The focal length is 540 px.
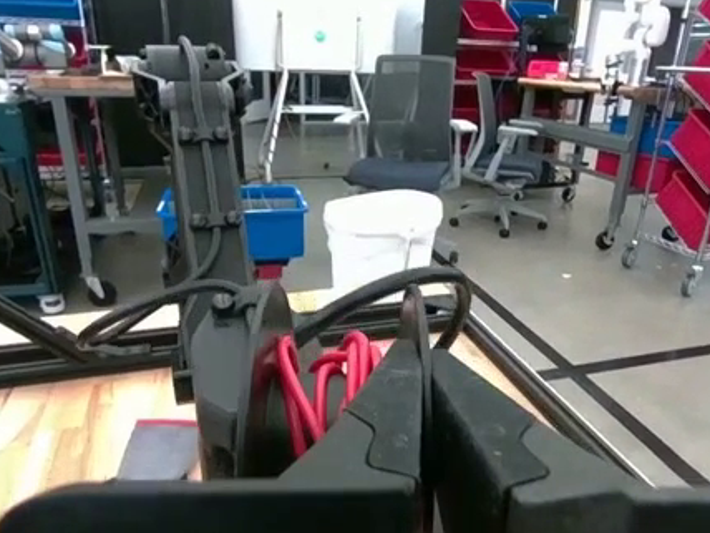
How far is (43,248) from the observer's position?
2.312 metres

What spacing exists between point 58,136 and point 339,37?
115.40 inches

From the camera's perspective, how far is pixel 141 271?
2.714 metres

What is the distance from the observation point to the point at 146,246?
301.9 cm

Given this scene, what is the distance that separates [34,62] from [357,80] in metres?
2.739

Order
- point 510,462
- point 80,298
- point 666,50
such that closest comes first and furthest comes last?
1. point 510,462
2. point 80,298
3. point 666,50

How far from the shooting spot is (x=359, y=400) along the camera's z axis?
0.078 meters

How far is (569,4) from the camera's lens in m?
4.817

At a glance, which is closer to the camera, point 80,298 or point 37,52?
point 80,298

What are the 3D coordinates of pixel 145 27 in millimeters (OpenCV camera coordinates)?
(-1429, -1628, 3716)

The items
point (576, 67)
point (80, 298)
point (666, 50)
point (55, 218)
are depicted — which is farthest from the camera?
point (576, 67)

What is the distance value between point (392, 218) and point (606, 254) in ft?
6.730

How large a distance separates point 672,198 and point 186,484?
3.426 meters

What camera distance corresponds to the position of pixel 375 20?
4576 millimetres

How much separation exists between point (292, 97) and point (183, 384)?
495.0 centimetres

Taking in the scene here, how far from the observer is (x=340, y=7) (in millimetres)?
4465

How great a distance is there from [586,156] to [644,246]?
1.346 m

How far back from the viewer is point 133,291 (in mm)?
2512

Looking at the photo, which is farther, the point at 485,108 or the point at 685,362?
the point at 485,108

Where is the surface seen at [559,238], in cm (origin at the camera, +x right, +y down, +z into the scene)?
(139.4, -19.1, 360.4)

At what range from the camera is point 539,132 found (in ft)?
11.465

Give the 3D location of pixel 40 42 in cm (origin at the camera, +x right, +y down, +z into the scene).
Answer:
(-157.4, -112.2, 274.1)

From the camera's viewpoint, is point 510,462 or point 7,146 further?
point 7,146
